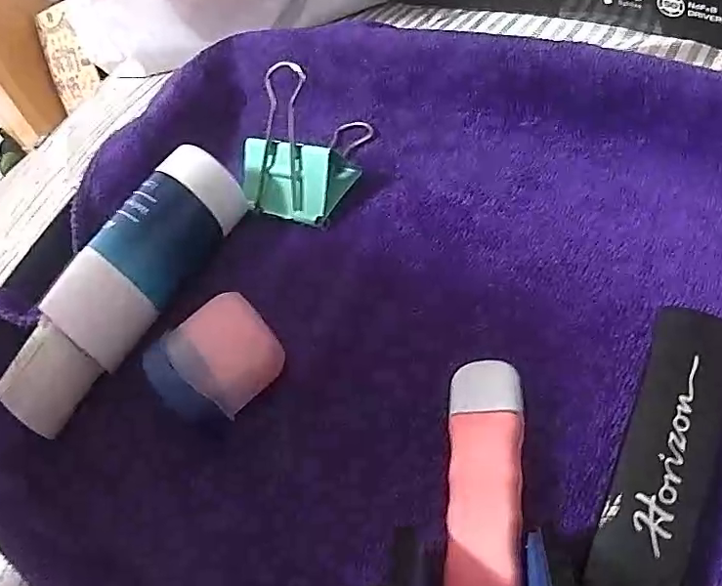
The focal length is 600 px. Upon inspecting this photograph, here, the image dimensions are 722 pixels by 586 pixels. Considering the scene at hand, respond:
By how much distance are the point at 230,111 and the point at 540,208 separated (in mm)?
148

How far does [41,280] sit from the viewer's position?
21.3 centimetres

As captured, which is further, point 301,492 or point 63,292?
point 63,292

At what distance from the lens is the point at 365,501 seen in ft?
0.451

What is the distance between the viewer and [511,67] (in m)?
0.185

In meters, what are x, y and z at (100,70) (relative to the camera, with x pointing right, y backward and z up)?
(-0.327, -0.657, 0.279)

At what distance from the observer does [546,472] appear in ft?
0.414

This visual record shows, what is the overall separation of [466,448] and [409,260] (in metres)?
0.071

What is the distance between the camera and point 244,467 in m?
0.155

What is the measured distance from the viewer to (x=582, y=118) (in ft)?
0.581

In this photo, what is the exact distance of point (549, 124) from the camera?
18.5cm

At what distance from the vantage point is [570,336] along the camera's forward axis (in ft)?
0.478

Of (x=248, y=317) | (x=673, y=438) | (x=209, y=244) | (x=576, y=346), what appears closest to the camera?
(x=673, y=438)

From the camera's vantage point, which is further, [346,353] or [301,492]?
[346,353]

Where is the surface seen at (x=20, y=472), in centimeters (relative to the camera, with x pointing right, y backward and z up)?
(-11.4, -16.8, -5.2)

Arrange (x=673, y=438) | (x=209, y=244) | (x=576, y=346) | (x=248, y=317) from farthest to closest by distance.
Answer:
(x=209, y=244), (x=248, y=317), (x=576, y=346), (x=673, y=438)

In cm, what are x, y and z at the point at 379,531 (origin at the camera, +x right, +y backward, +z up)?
(0.3, -13.2, -5.5)

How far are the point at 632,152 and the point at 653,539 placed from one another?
120 mm

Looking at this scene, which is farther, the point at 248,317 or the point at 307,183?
the point at 307,183

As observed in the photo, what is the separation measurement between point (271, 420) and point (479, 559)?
7.4 cm

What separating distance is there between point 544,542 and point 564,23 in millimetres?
239

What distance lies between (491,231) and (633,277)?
1.76 inches

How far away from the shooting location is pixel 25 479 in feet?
0.548
